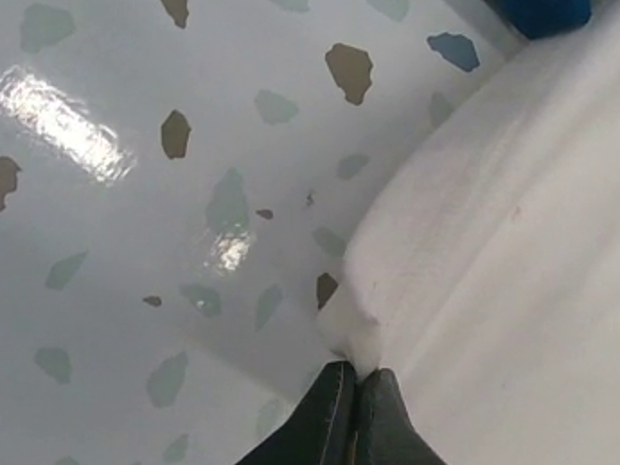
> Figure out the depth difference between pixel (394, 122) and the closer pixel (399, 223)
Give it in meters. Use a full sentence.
From the viewpoint, pixel (394, 122) is farther than pixel (399, 223) by approximately 0.034m.
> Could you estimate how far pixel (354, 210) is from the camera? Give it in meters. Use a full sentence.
Pixel (354, 210) has a depth from the camera of 0.226m.
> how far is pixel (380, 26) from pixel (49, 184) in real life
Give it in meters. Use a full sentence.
Pixel (49, 184) and pixel (380, 26) sit about 0.111m from each other.
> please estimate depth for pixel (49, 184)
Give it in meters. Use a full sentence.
Seen from the camera, pixel (49, 184) lies at a depth of 0.205m.
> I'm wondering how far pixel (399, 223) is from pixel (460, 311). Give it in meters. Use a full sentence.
The segment joining pixel (460, 311) and pixel (399, 223) has a length of 0.042m.
